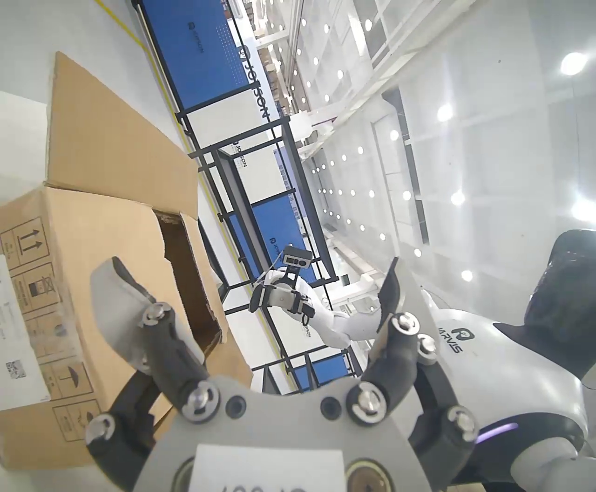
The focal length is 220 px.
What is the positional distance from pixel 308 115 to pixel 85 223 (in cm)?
550.0

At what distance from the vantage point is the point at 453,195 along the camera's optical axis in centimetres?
412.7

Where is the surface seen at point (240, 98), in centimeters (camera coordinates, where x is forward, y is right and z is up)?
(271.0, -55.6, 188.0)

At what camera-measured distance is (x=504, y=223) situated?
143.45 inches

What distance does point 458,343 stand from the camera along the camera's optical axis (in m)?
0.370

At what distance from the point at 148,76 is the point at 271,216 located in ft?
6.860

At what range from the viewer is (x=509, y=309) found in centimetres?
385.2

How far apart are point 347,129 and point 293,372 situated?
5.360m

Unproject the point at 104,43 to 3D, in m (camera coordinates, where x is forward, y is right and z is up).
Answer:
(1.627, -1.477, 1.687)

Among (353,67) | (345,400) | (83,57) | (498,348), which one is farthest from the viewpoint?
(353,67)

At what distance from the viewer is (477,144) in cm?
357.0

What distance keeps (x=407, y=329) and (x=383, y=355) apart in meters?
0.015

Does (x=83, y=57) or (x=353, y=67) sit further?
(x=353, y=67)

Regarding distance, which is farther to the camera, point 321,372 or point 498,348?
point 321,372

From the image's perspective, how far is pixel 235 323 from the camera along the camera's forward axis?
2.495 meters

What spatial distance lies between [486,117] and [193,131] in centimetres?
438.3

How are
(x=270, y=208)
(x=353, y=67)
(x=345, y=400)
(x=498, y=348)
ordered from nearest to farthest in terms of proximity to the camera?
(x=345, y=400) → (x=498, y=348) → (x=270, y=208) → (x=353, y=67)

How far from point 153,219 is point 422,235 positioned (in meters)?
5.659

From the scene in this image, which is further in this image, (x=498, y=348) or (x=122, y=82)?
(x=122, y=82)

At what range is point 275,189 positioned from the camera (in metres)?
3.061

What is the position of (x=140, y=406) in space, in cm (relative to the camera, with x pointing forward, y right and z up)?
(7.2, -4.9, -5.3)

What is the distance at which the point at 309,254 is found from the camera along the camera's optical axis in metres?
0.511

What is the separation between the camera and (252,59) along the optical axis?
2652 mm
